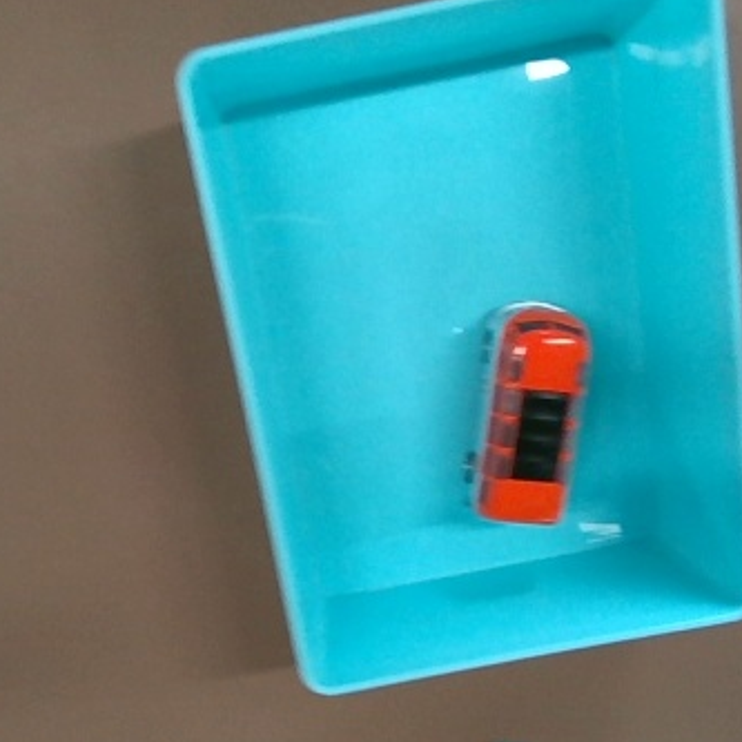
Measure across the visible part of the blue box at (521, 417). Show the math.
True size ≈ 32.1 cm
Edges: (442, 1), (566, 649)
Size in the image = sqrt((566 - 442)^2 + (649 - 1)^2) = 660 px
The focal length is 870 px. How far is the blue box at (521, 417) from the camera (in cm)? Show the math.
Depth = focal length * true size / size in the image = 870 * 32.1 / 660 = 42.3 cm
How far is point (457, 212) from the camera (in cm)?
48.9
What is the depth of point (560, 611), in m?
0.478
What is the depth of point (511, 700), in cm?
56.7
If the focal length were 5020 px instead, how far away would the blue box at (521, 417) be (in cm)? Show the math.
Depth = focal length * true size / size in the image = 5020 * 32.1 / 660 = 244.2 cm
